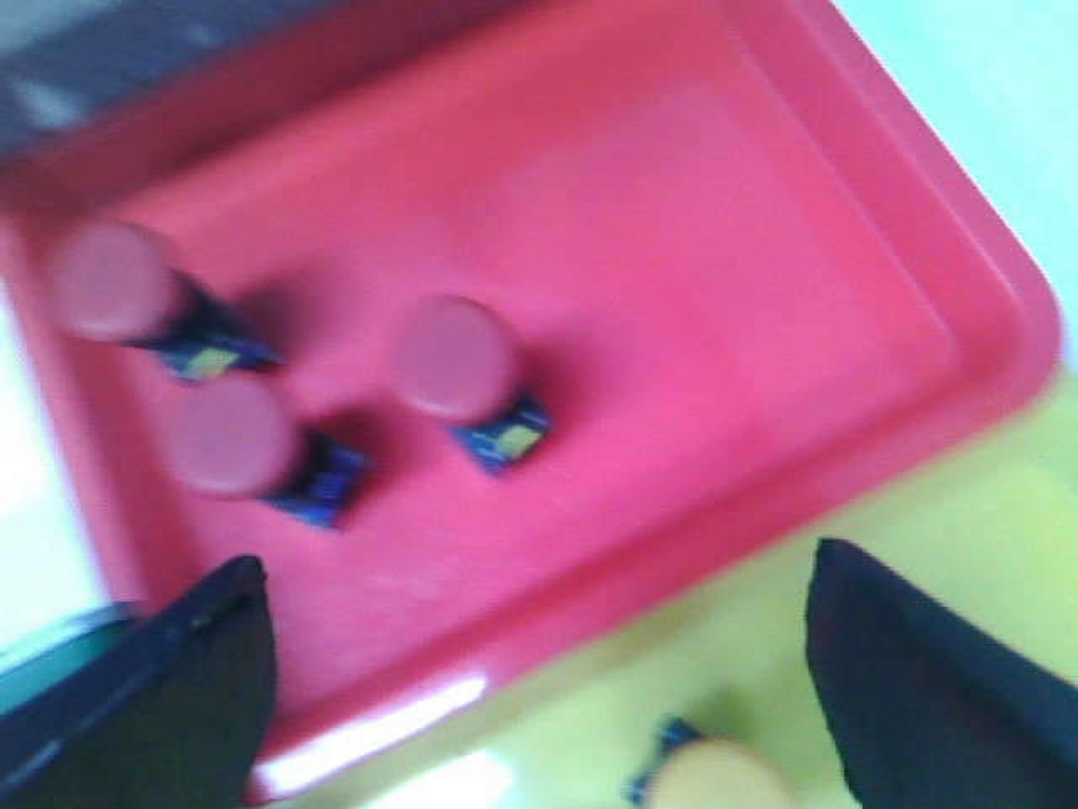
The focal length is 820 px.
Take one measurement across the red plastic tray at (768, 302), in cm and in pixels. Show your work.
Physical size ≈ 32.0 cm
Opposite edges: (95, 539), (924, 125)
Apparent size = √((924 − 95)² + (539 − 125)²) = 927 px
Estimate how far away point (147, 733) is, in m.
0.082
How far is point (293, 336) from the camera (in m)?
0.329
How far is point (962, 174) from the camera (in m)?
0.287
